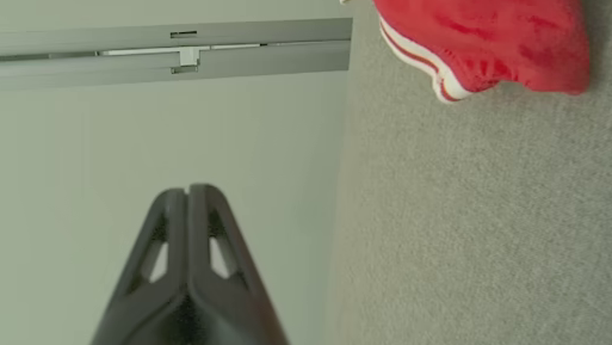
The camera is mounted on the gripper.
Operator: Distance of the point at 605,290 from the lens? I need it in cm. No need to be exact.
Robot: Its depth is about 18 centimetres.
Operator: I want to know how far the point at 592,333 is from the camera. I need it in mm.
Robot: Close to 186 millimetres.
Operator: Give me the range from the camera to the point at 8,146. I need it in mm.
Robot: Roughly 597 millimetres from the viewpoint.
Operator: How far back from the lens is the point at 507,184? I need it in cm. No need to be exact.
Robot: 21 centimetres, roughly.
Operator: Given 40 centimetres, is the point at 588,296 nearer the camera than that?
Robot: Yes
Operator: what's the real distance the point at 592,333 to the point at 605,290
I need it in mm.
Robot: Estimated: 14 millimetres.
